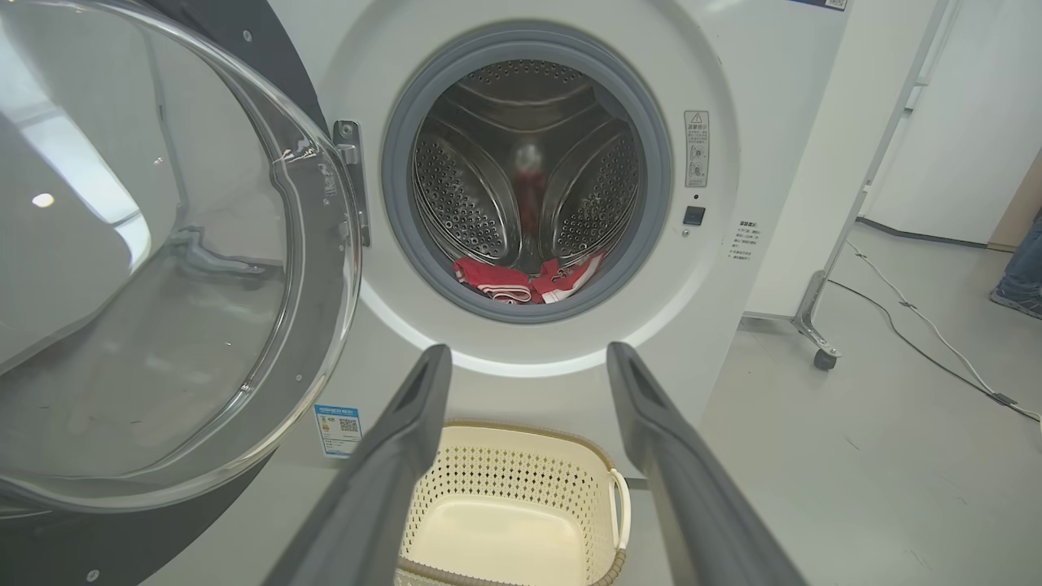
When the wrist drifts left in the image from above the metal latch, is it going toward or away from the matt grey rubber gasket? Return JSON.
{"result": "away from"}
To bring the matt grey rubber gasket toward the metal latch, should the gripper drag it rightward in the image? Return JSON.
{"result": "no"}
